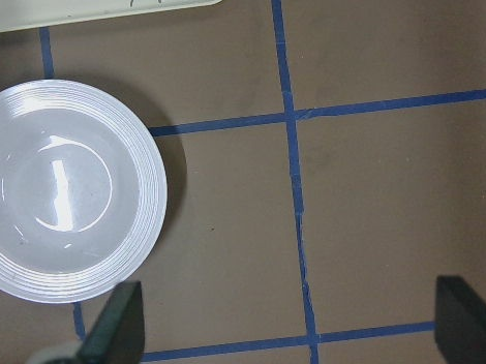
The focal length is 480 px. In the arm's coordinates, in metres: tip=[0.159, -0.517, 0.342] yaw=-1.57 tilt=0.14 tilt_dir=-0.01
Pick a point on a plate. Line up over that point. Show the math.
Plate: at (54, 175)
Where the gripper would land: (263, 180)
Offset right in the picture ≈ -0.217 m
Offset up in the picture ≈ 0.012 m
Picture right, in the arm's axes = (cos(yaw), sin(yaw)) = (cos(-1.57), sin(-1.57)) = (0.001, -1.000)
Picture up, in the arm's axes = (-sin(yaw), cos(yaw)) = (1.000, 0.001)
Move = offset right × picture right + offset up × picture up = -0.217 × (0.001, -1.000) + 0.012 × (1.000, 0.001) = (0.012, 0.217) m
Goal = tip + move = (0.159, -0.517) + (0.012, 0.217) = (0.171, -0.300) m
Distance to move = √(0.012² + 0.217²) = 0.217 m
Lined up to begin with (within 0.02 m)? 0.217 ≥ 0.02, so no
